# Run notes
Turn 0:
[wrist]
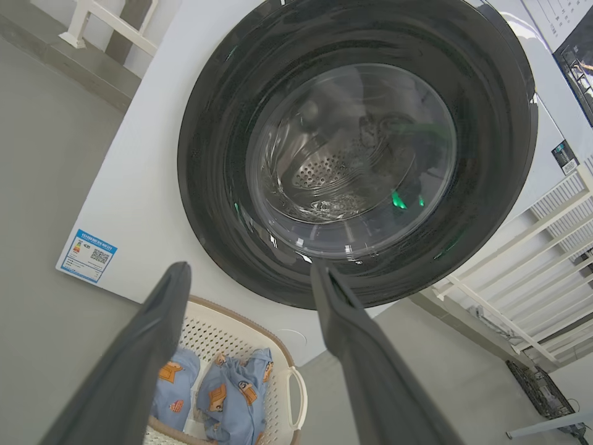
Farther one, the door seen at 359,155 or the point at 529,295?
It would be the point at 529,295.

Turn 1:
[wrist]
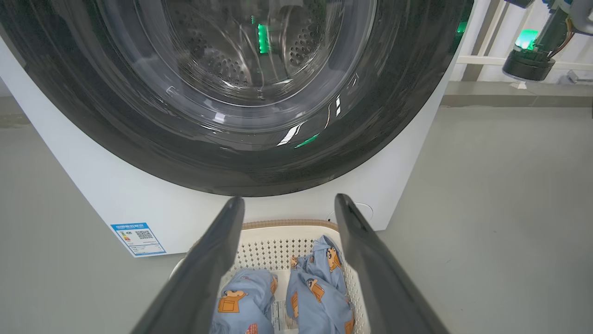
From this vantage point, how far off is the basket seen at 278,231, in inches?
About 16.6 inches.

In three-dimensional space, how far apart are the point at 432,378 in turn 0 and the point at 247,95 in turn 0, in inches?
roughly 51.8 inches

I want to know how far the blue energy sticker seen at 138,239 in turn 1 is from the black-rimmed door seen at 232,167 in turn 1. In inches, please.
About 11.0 inches.

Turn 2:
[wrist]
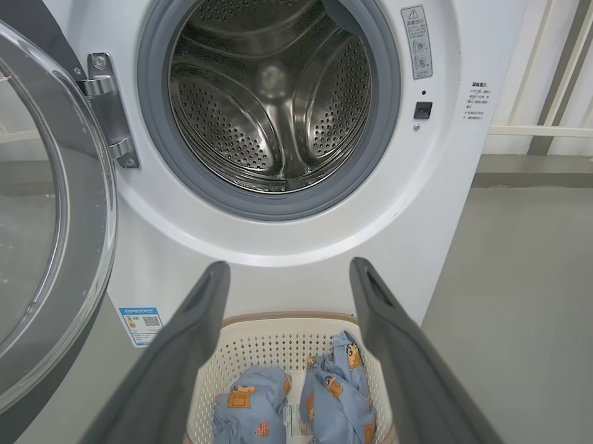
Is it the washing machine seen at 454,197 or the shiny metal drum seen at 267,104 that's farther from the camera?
My answer is the shiny metal drum.

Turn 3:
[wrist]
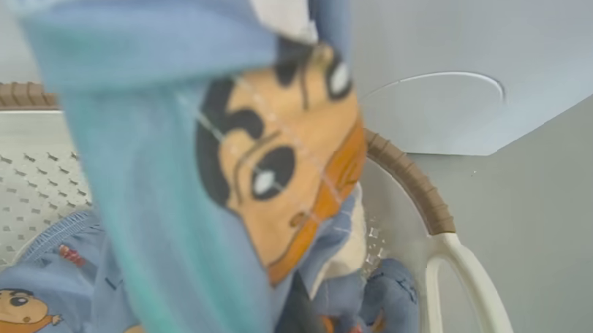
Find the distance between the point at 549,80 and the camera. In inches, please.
Estimated at 9.0 inches.

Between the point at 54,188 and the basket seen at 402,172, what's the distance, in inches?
Just about 8.0 inches.

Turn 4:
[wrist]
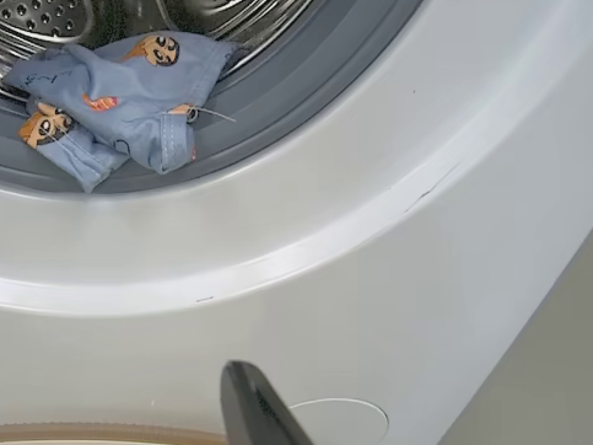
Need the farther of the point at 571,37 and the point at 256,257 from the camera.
The point at 256,257 sits farther back.

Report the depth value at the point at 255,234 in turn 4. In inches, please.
13.9 inches.

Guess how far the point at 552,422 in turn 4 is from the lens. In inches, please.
It's about 25.5 inches away.

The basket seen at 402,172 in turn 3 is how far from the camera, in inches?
The camera is 6.9 inches from the basket seen at 402,172 in turn 3.

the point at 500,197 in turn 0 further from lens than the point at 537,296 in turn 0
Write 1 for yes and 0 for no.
0

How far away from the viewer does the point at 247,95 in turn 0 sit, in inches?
It's 13.7 inches away.

